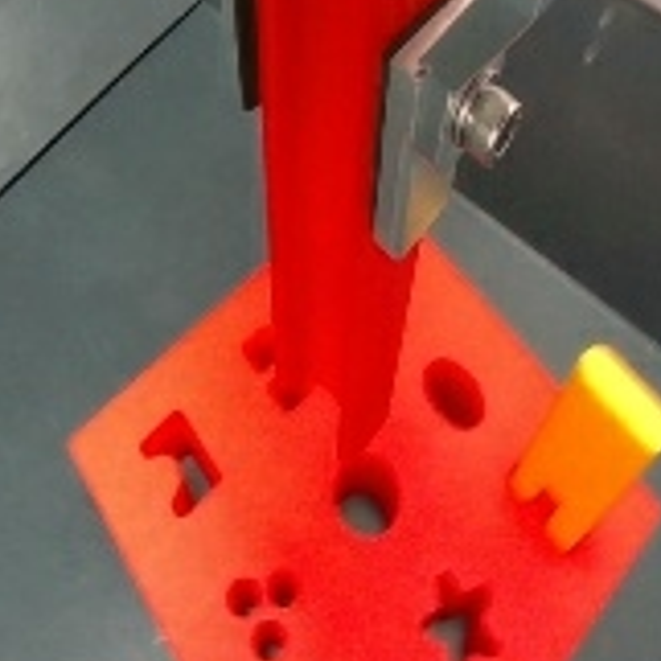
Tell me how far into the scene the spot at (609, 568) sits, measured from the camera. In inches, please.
13.4 inches
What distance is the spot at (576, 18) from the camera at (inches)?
15.3 inches
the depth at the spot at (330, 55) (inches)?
5.7 inches
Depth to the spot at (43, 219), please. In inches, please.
18.3 inches
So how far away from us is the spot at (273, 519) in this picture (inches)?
13.4 inches
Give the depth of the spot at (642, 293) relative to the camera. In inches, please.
17.3 inches
